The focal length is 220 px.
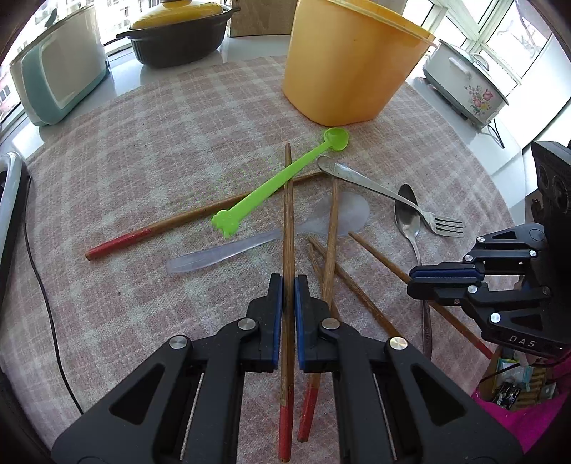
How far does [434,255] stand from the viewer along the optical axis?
0.179m

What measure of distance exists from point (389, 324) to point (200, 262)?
5.63 inches

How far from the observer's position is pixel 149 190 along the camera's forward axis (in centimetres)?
14.8

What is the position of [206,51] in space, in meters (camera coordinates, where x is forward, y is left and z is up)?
(0.237, 0.120, 0.260)

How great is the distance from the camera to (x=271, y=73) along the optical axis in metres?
0.245

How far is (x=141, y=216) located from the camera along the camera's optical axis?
5.44 inches

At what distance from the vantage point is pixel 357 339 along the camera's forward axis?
6.9cm

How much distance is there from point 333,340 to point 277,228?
0.322 ft

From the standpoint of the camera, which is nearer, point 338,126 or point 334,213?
point 334,213

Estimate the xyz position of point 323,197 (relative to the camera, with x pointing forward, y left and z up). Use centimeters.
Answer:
(17.7, -3.0, 2.3)

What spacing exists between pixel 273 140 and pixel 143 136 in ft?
0.420

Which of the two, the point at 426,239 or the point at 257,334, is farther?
the point at 426,239

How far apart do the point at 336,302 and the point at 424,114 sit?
371 mm

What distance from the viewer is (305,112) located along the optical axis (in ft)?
0.684

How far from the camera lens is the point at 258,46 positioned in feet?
0.955

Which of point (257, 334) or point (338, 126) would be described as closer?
point (257, 334)

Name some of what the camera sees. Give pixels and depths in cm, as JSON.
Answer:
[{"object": "green spoon", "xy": [282, 178], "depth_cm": 15.1}, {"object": "orange container", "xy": [350, 64], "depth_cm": 14.0}, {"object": "red-tipped chopstick", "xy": [287, 221], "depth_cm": 14.9}]

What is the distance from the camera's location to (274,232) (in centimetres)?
15.6
